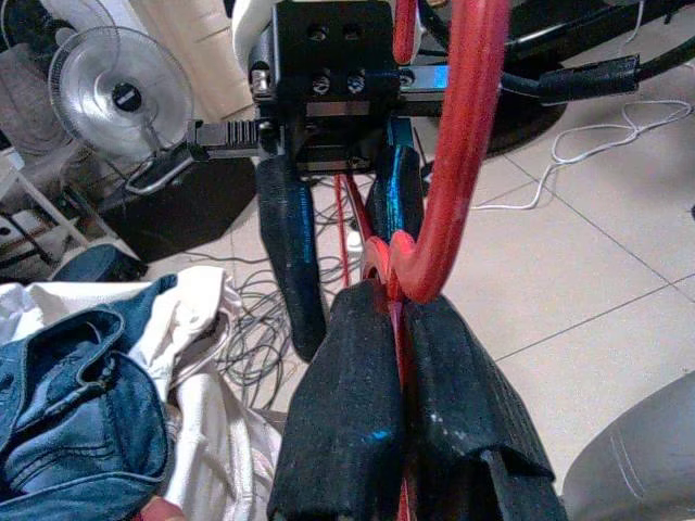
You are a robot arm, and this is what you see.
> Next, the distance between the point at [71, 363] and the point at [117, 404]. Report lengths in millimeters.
65
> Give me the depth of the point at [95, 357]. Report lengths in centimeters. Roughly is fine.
33
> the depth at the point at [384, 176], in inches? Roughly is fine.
6
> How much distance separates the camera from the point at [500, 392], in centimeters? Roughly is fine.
6
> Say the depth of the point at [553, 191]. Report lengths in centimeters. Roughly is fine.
145
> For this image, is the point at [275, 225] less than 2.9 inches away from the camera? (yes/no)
No.
